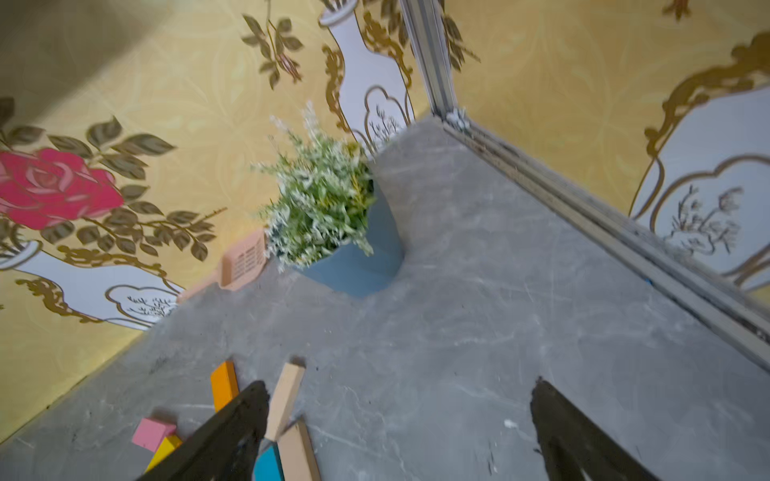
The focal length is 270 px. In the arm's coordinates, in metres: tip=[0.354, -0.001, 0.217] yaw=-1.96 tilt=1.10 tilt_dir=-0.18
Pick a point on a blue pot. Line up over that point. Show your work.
Blue pot: at (354, 273)
Going straight down, the gripper lands at: (480, 424)
Offset right in the image ≈ -0.101 m
Offset up in the image ≈ 0.129 m
Image right, in the arm's axes = (cos(yaw), sin(yaw)) = (cos(-1.96), sin(-1.96)) = (-0.379, -0.925)
Image up, in the arm's axes = (-sin(yaw), cos(yaw)) = (0.925, -0.379)
Move = offset right × image right + offset up × image up = -0.101 × (-0.379, -0.925) + 0.129 × (0.925, -0.379) = (0.158, 0.045) m
Target = tip + move = (0.354, -0.001) + (0.158, 0.045) = (0.512, 0.044) m
Distance to move = √(0.158² + 0.045²) = 0.164 m
Lined up before moving (within 0.02 m)? 0.164 ≥ 0.02, so no
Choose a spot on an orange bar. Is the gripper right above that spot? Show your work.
Orange bar: at (223, 376)
Going straight down, the gripper lands at: (480, 424)
Offset right in the image ≈ -0.343 m
Offset up in the image ≈ 0.055 m
Image right, in the arm's axes = (cos(yaw), sin(yaw)) = (cos(-1.96), sin(-1.96)) = (-0.379, -0.925)
Image up, in the arm's axes = (-sin(yaw), cos(yaw)) = (0.925, -0.379)
Move = offset right × image right + offset up × image up = -0.343 × (-0.379, -0.925) + 0.055 × (0.925, -0.379) = (0.181, 0.296) m
Target = tip + move = (0.354, -0.001) + (0.181, 0.296) = (0.535, 0.295) m
Distance to move = √(0.181² + 0.296²) = 0.347 m
Lined up (within 0.02 m)? 0.347 ≥ 0.02, so no
